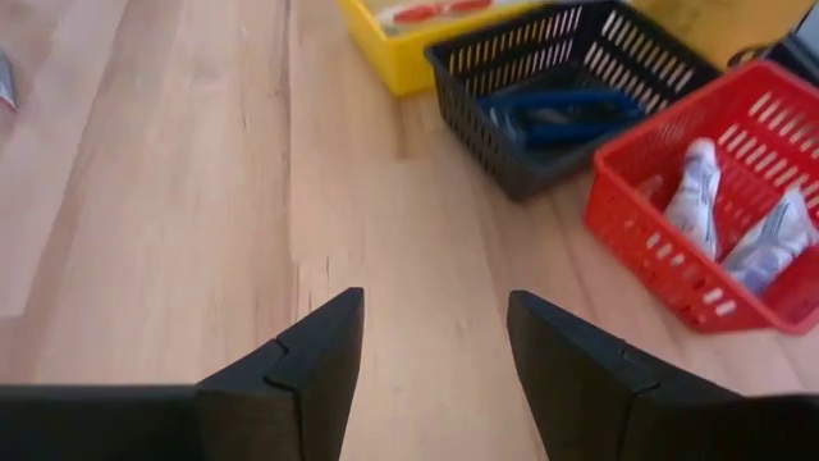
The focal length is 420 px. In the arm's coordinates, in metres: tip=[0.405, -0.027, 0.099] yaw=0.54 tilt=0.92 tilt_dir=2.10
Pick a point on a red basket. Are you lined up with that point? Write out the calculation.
Red basket: pixel (755, 110)
Going straight down, the gripper lands at: (423, 390)
Offset right in the picture ≈ 0.214 m
Offset up in the picture ≈ 0.166 m
Picture right, in the arm's axes = (cos(yaw), sin(yaw)) = (cos(0.54), sin(0.54)) = (0.858, 0.514)
Picture up, in the arm's axes = (-sin(yaw), cos(yaw)) = (-0.514, 0.858)
Move = offset right · picture right + offset up · picture up = 0.214 · (0.858, 0.514) + 0.166 · (-0.514, 0.858) = (0.098, 0.252) m
New position = tip + move = (0.405, -0.027) + (0.098, 0.252) = (0.503, 0.225) m
Length of the move = √(0.098² + 0.252²) = 0.270 m
Lined up (within 0.02 m)? 0.270 ≥ 0.02, so no
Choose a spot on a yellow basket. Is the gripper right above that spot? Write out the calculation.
Yellow basket: pixel (393, 53)
Going straight down, the gripper lands at: (423, 390)
Offset right in the picture ≈ -0.019 m
Offset up in the picture ≈ 0.197 m
Picture right, in the arm's axes = (cos(yaw), sin(yaw)) = (cos(0.54), sin(0.54)) = (0.858, 0.514)
Picture up, in the arm's axes = (-sin(yaw), cos(yaw)) = (-0.514, 0.858)
Move = offset right · picture right + offset up · picture up = -0.019 · (0.858, 0.514) + 0.197 · (-0.514, 0.858) = (-0.118, 0.159) m
New position = tip + move = (0.405, -0.027) + (-0.118, 0.159) = (0.287, 0.132) m
Length of the move = √((-0.118)² + 0.159²) = 0.198 m
Lined up (within 0.02 m)? 0.198 ≥ 0.02, so no
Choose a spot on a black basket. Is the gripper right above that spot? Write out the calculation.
Black basket: pixel (576, 45)
Going straight down, the gripper lands at: (423, 390)
Offset right in the picture ≈ 0.119 m
Offset up in the picture ≈ 0.247 m
Picture right, in the arm's axes = (cos(yaw), sin(yaw)) = (cos(0.54), sin(0.54)) = (0.858, 0.514)
Picture up, in the arm's axes = (-sin(yaw), cos(yaw)) = (-0.514, 0.858)
Move = offset right · picture right + offset up · picture up = 0.119 · (0.858, 0.514) + 0.247 · (-0.514, 0.858) = (-0.025, 0.273) m
New position = tip + move = (0.405, -0.027) + (-0.025, 0.273) = (0.380, 0.246) m
Length of the move = √((-0.025)² + 0.273²) = 0.274 m
Lined up (within 0.02 m)? 0.274 ≥ 0.02, so no
